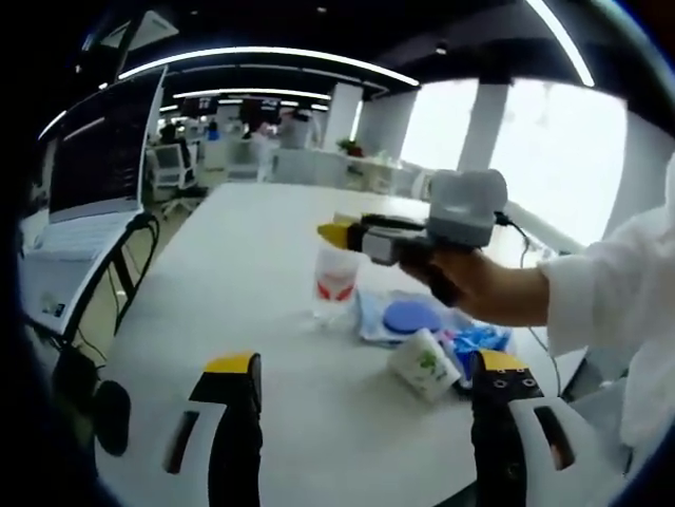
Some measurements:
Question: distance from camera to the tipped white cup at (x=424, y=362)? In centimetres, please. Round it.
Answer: ~24 centimetres

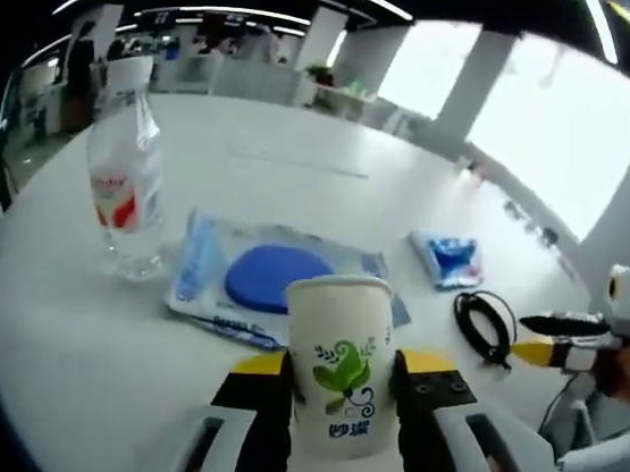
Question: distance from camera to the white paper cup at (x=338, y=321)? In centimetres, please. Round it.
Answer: ~9 centimetres

